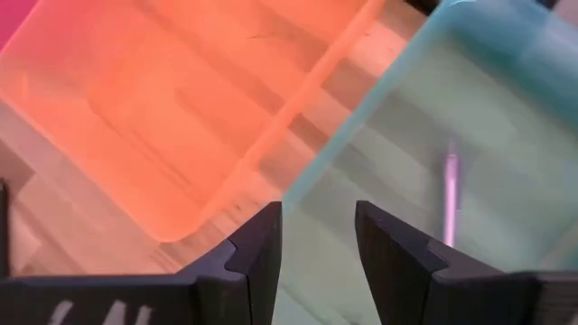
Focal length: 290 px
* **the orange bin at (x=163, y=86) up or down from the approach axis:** Up.
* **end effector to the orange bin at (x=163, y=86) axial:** 17 cm.
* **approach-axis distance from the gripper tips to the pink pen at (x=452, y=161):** 11 cm.
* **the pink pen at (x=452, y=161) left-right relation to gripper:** Right.
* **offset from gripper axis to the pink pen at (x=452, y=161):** 11 cm right, 2 cm down.
